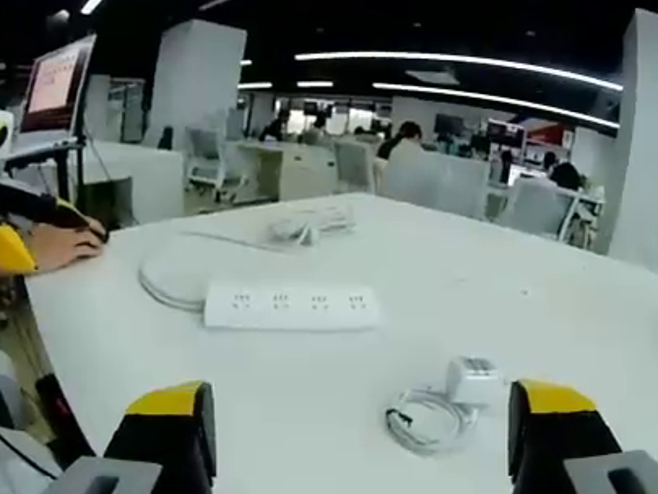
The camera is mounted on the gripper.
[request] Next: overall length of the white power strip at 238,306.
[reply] 7.9 inches
